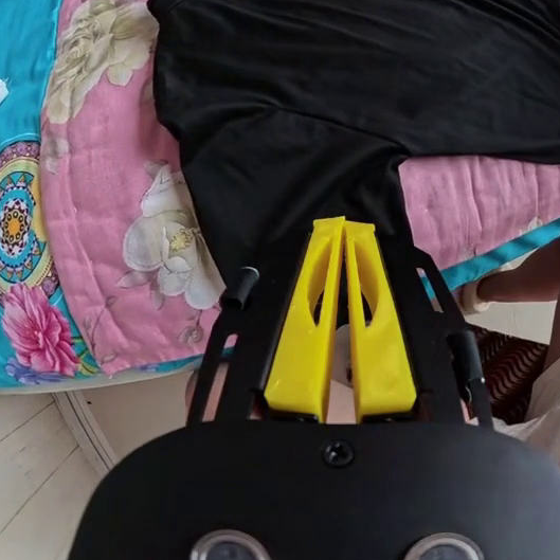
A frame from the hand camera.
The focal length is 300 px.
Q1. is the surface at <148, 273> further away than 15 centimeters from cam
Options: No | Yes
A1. Yes

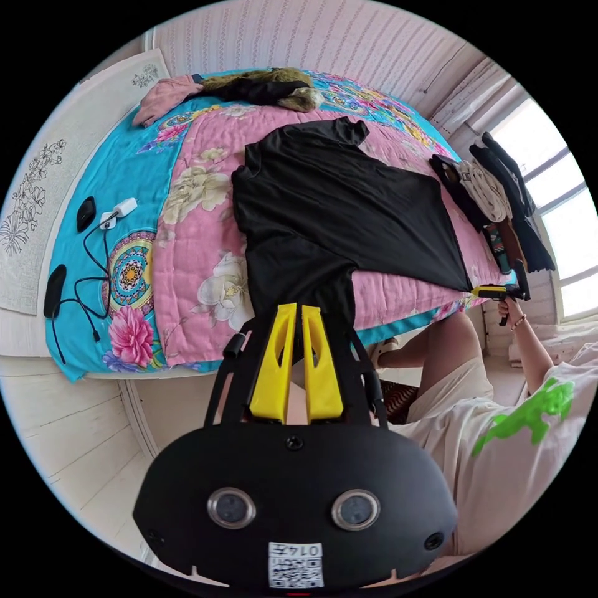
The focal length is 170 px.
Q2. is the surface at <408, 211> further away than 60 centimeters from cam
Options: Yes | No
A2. No

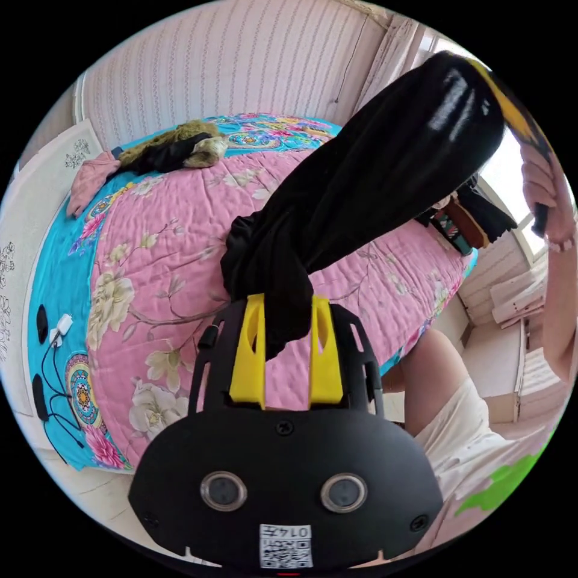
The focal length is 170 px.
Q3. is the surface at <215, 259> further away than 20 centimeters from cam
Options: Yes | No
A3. Yes

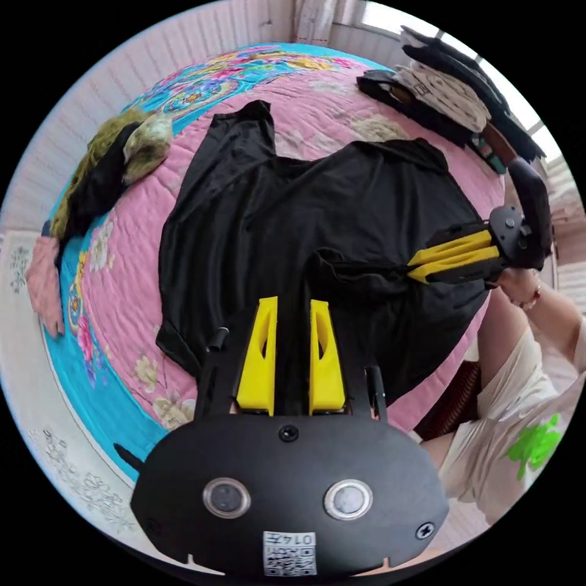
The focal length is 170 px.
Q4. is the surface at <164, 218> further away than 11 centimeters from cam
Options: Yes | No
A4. Yes

